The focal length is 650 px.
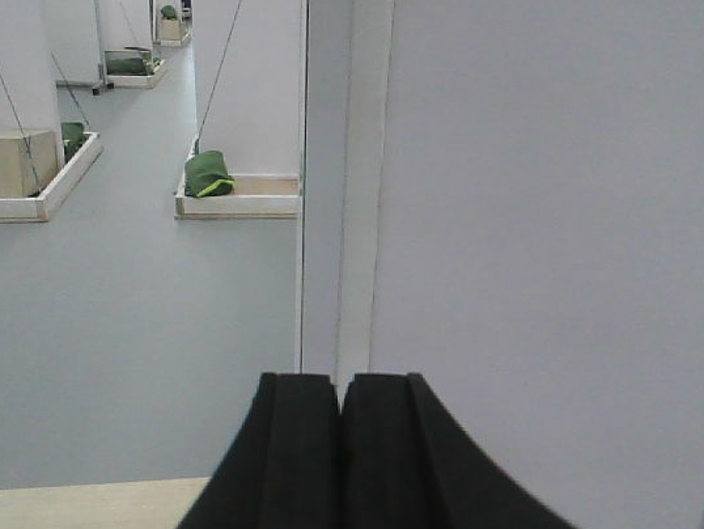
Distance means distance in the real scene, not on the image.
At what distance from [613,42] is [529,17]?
0.232ft

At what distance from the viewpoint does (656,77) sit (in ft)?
1.66

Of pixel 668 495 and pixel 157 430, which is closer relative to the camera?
pixel 668 495

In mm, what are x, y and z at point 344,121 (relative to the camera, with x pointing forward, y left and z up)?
(462, 5, 103)

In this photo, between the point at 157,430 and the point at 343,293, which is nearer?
the point at 343,293

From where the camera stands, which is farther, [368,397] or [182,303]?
[182,303]

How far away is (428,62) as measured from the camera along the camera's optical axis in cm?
46.9

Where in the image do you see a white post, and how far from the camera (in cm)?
(361,152), 47.9 cm

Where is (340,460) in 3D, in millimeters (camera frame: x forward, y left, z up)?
(91, 2, -27)

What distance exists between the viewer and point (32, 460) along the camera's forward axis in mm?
1470

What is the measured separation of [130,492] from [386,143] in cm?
99.2

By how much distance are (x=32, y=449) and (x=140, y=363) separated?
0.35 metres

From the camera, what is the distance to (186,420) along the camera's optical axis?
1546 millimetres

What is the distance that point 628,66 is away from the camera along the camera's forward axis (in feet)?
1.64

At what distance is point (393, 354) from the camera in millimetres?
572

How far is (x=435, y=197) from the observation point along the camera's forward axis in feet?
1.69

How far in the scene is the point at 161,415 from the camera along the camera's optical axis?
1566mm

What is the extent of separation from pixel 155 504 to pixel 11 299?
1238 mm
